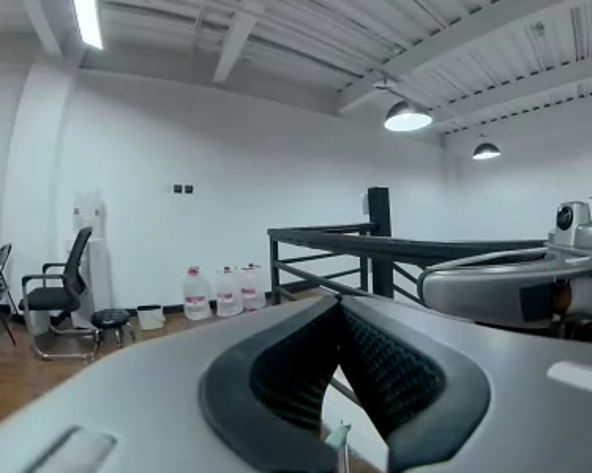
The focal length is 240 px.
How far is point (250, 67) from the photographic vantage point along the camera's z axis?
2410 millimetres

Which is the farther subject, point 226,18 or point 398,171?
point 398,171

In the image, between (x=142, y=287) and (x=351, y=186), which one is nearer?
(x=142, y=287)

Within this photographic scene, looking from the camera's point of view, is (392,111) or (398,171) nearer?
(392,111)

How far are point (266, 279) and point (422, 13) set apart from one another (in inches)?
127.42

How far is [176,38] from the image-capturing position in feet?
5.81

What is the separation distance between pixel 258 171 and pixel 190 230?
0.99m

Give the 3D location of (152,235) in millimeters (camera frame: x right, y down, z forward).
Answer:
(-1430, 38, 2265)

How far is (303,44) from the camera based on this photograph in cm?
195.6

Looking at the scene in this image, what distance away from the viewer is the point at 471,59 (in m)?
1.76

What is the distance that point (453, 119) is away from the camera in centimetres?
309.4

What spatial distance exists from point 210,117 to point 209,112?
0.06 meters

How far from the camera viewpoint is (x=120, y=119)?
6.343 feet

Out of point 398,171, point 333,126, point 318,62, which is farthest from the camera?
point 398,171

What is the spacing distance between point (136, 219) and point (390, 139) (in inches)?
151.50

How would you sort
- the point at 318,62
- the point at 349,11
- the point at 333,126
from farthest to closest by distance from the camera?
1. the point at 333,126
2. the point at 318,62
3. the point at 349,11

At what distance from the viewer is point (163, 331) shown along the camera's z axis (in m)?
2.02

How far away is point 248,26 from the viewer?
142.7cm

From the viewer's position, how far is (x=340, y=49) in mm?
1975

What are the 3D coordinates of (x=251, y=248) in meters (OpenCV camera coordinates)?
(-0.502, 0.140, 2.746)

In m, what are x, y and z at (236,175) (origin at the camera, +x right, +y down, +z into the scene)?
(-0.679, -0.657, 2.572)

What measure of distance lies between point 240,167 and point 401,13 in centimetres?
228.6

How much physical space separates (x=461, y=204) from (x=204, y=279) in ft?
16.37
